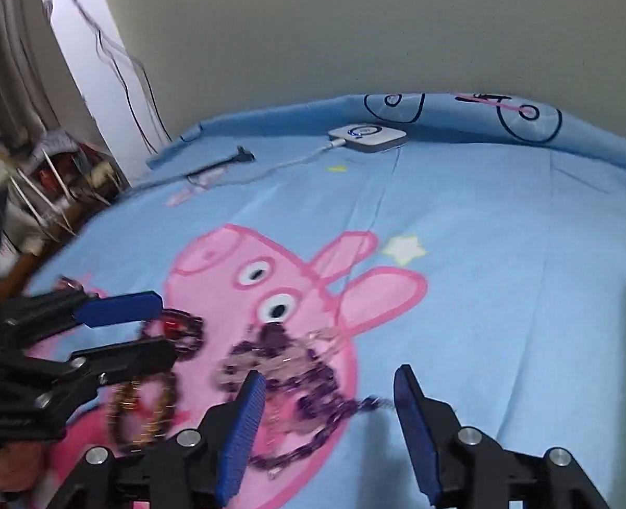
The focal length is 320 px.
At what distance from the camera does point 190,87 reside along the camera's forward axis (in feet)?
1.815

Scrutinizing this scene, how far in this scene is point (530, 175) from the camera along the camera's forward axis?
22.8cm

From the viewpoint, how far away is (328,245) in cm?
22.9

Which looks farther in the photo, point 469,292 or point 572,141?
point 572,141

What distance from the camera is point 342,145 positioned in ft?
1.198

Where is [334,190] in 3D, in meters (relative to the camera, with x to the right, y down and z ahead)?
(0.019, -0.059, 0.290)

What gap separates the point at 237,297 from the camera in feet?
0.708

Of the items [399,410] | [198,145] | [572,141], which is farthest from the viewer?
[198,145]

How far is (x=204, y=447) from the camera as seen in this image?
0.224ft

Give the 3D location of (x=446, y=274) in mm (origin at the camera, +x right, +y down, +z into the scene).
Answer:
(78, 10, 176)

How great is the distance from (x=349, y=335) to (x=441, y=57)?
31.8cm

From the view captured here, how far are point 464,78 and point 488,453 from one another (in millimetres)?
359

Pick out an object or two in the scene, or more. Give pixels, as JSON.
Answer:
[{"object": "purple necklace", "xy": [294, 386]}]

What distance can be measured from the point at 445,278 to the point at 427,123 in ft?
0.737

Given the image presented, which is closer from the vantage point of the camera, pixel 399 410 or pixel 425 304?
pixel 399 410

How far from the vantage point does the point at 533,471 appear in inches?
2.12

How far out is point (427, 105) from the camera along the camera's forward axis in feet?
1.021

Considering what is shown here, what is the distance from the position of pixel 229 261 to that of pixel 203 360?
0.305ft
